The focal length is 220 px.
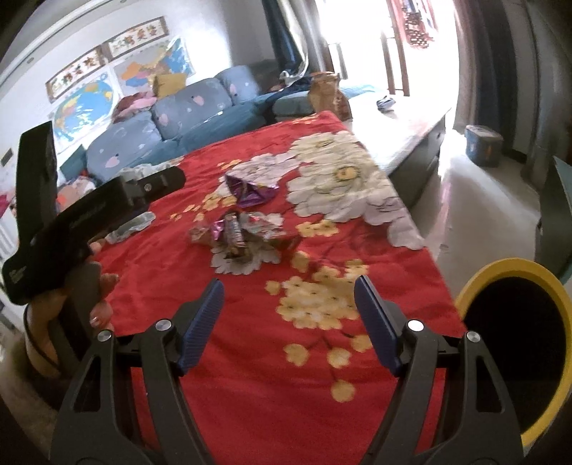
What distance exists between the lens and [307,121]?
0.578m

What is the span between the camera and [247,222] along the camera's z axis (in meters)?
0.263

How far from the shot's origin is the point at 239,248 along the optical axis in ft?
0.795

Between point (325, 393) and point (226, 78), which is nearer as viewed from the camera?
point (325, 393)

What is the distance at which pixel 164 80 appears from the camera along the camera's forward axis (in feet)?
6.573

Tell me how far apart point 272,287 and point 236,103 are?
9.246ft

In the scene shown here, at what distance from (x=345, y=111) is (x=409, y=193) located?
1.637 ft

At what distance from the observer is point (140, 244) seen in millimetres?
334

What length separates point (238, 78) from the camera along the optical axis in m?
2.356

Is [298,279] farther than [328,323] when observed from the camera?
Yes

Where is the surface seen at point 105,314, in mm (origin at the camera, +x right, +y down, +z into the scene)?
(-155, 75, 131)

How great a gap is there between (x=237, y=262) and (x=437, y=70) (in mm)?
2681

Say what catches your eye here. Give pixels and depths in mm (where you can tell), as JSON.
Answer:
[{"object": "red floral cloth", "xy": [272, 386], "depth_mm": 136}, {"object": "yellow-rimmed bin", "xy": [515, 272]}]

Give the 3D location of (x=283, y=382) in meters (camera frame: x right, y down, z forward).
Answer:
(-0.002, 0.116, 0.137)

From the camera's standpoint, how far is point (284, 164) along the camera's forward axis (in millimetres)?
394

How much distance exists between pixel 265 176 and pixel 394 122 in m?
0.823

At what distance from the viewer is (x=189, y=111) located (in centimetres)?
214.6

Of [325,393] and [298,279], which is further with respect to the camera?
[298,279]
